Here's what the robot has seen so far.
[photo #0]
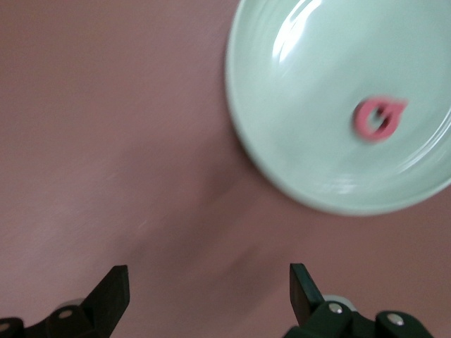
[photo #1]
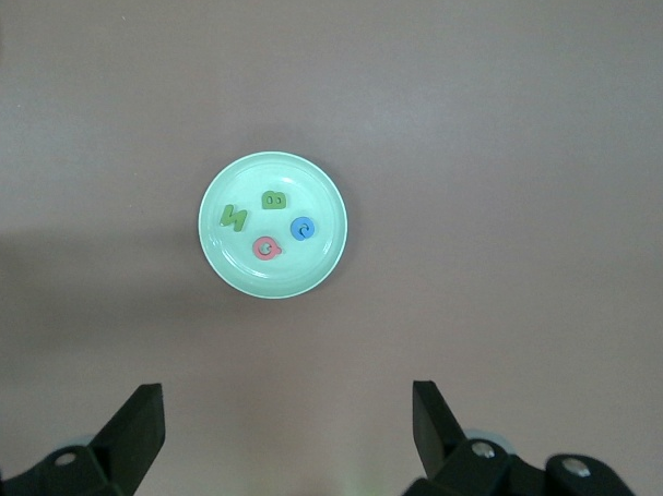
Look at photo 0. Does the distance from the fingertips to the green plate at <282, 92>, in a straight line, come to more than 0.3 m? No.
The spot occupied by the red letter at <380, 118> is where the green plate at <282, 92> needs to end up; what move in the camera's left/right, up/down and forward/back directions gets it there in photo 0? Right by 0.075 m, down by 0.018 m and forward by 0.004 m.
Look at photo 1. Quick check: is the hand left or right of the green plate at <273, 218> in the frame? Right.
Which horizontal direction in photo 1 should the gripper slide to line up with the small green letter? Left.
